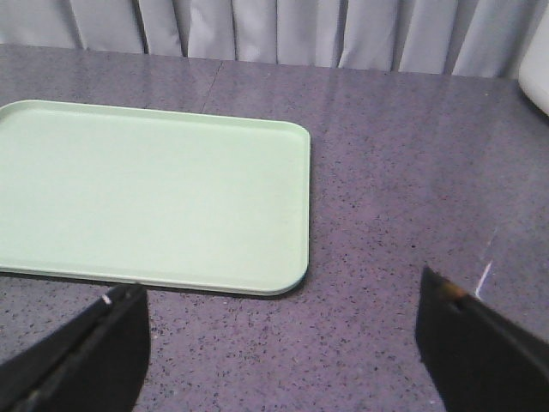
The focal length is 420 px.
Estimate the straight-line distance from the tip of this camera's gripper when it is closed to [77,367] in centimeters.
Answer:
5.4

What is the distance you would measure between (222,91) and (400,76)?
11.18 inches

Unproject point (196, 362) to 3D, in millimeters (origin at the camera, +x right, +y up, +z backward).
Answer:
(-51, -111, -284)

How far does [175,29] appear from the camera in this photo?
698mm

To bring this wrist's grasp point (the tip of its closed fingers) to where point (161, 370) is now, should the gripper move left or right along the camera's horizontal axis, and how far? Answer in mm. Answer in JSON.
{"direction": "left", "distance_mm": 75}

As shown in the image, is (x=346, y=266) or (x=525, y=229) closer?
(x=346, y=266)

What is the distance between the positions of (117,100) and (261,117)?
0.645 feet

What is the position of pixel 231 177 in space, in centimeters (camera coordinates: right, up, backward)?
(-4.3, 2.0, -44.4)

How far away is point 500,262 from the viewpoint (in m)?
0.37

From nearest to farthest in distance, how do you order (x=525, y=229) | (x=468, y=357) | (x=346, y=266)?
1. (x=468, y=357)
2. (x=346, y=266)
3. (x=525, y=229)

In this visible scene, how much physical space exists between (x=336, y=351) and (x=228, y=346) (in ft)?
0.25

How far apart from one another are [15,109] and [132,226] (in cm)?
27.1

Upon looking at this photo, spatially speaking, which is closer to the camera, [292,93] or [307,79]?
[292,93]

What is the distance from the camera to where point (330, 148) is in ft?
1.64

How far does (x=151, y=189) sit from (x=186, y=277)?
123 mm

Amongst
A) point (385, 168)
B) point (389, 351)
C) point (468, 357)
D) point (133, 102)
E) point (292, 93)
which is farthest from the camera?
point (292, 93)

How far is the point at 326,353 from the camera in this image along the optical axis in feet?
0.96

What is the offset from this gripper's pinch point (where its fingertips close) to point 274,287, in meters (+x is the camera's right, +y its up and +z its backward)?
(-0.001, -0.038, -0.206)

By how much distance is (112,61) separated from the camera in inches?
26.53

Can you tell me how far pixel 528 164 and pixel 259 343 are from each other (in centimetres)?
38.6

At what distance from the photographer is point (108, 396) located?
9.3cm

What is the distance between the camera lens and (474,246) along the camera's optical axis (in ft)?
1.25

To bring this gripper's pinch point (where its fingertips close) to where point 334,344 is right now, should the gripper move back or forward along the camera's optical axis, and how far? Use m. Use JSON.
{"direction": "forward", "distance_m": 0.183}

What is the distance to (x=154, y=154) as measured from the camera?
46.8cm

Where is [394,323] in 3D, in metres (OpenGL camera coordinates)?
(0.091, -0.094, -0.315)

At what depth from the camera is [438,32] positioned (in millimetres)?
648

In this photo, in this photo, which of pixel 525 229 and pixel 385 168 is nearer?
pixel 525 229
